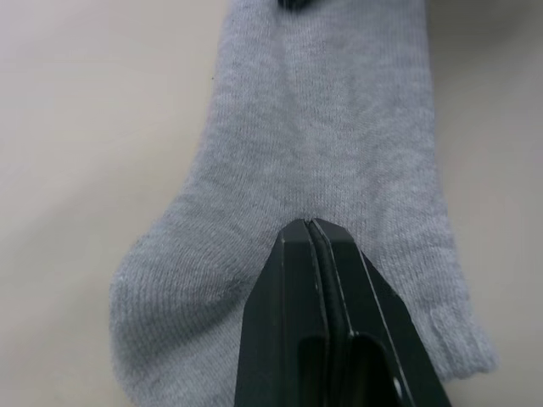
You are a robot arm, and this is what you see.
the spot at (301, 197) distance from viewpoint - 98 mm
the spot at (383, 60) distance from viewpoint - 113 mm
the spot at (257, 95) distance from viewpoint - 107 mm
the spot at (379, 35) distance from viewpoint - 117 mm
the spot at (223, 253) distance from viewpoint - 86 mm
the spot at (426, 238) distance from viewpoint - 85 mm
